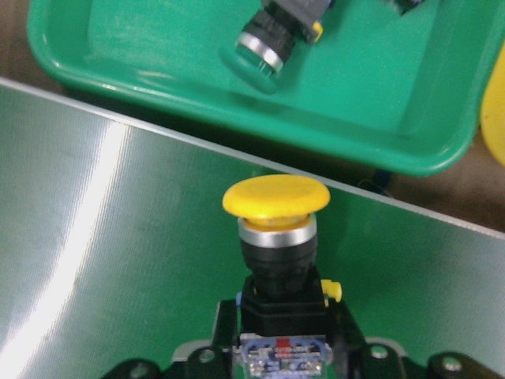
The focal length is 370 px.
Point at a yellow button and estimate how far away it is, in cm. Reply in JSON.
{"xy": [281, 200], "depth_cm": 13.2}
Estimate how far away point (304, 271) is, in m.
0.14
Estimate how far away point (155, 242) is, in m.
0.17
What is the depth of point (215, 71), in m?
0.22
